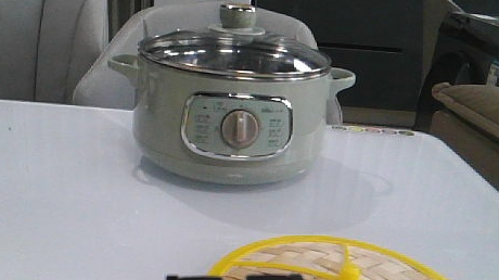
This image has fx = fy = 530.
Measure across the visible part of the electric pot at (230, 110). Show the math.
Actual size ≈ 18.1 cm
Opposite edges: (231, 33), (231, 182)
Size in the image = 182 − 33 = 149 px
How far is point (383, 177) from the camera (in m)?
0.705
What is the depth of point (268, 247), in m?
0.473
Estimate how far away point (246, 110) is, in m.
0.563
